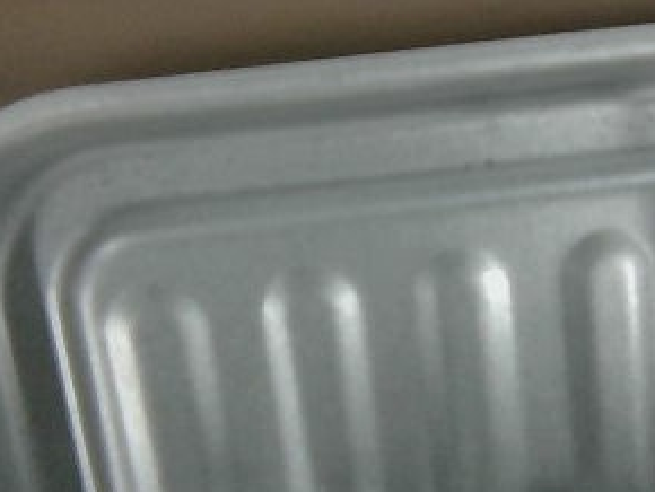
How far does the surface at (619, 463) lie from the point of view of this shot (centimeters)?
approximately 14.7 cm
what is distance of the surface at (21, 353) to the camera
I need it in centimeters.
approximately 14.6 cm
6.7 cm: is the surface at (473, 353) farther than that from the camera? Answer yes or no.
yes
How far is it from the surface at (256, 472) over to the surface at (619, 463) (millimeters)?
approximately 52 mm
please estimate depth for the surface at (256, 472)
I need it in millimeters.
approximately 149 mm
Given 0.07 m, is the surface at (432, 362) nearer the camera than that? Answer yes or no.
no
